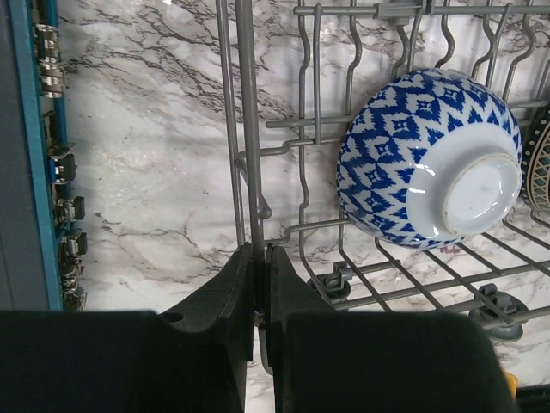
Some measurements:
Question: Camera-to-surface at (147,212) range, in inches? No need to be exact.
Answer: ~8 inches.

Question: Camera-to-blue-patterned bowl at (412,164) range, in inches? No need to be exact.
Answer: ~7 inches.

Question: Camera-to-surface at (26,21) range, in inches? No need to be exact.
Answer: ~5 inches.

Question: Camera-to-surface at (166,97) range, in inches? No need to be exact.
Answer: ~7 inches.

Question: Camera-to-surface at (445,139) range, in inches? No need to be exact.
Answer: ~7 inches.

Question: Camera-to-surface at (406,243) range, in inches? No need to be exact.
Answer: ~8 inches.

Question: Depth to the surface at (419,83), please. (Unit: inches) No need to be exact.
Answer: ~7 inches.

